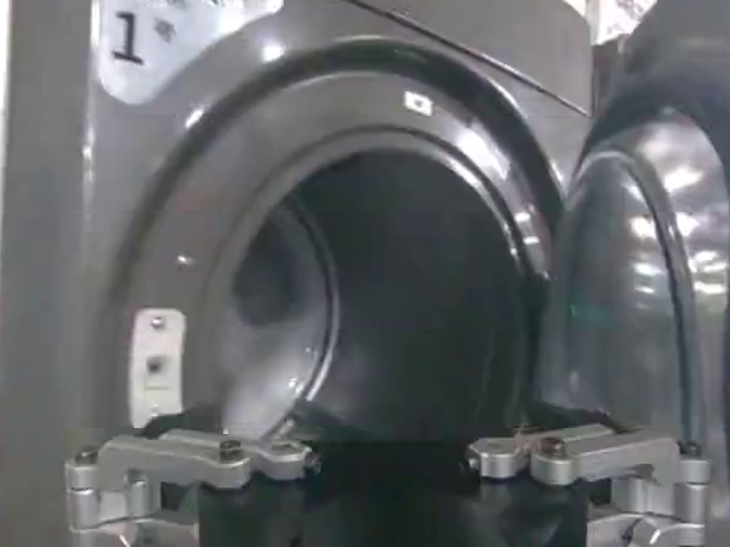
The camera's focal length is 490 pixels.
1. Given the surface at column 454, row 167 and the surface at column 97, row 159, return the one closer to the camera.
The surface at column 97, row 159, I think.
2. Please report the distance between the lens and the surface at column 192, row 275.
About 0.341 m from the camera.
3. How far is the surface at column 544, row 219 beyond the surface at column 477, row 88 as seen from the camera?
by 0.081 m
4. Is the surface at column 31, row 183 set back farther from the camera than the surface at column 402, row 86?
nope
